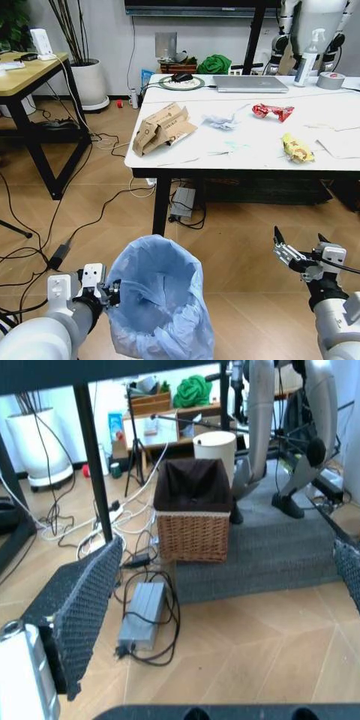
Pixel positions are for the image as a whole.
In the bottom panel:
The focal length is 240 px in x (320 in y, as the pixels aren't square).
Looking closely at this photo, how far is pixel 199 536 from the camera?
1024mm

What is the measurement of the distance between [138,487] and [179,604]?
1230 mm

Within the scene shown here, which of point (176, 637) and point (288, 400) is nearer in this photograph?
point (176, 637)

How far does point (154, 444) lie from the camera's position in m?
2.27

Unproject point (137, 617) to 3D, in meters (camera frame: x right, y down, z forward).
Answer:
(-0.170, 0.237, 1.011)

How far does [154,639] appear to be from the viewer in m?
0.97

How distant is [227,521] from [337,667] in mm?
560

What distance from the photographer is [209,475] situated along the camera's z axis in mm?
1324

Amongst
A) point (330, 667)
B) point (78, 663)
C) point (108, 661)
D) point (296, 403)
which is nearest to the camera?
point (78, 663)

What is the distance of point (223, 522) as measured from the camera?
99.3cm

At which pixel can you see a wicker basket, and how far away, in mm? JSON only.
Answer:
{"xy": [193, 518], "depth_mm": 984}

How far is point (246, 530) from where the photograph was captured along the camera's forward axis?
3.978ft

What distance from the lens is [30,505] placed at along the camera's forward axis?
215.1cm

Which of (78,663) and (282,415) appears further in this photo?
(282,415)

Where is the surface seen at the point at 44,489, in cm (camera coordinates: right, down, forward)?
(-126.5, -35.8, 238.8)

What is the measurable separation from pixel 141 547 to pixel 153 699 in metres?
0.76

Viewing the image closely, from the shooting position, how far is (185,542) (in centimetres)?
103.5

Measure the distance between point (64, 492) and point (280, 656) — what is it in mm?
2104
